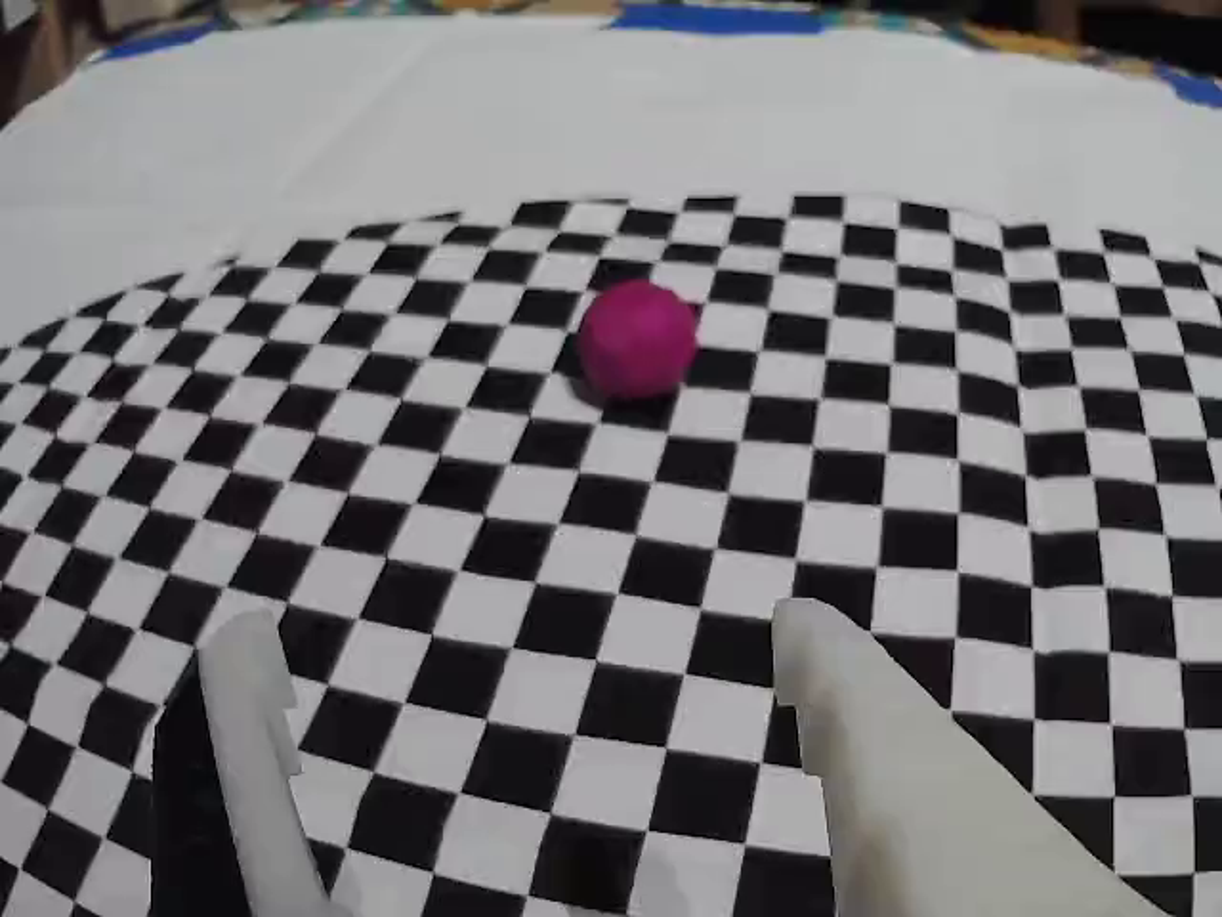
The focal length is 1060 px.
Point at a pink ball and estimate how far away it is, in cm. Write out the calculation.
Position in the image: (638, 329)
Endpoints: (637, 281), (637, 398)
Span in pixels = 398 − 281 = 117 px
Actual span ≈ 3.2 cm
Distance = focal length × actual span / span in pixels = 1060 × 3.2 / 117 = 29.0 cm
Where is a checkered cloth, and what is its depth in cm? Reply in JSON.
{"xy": [944, 421], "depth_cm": 28.9}
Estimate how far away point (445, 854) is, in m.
0.20
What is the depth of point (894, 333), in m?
0.32
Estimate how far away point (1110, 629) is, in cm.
23.4
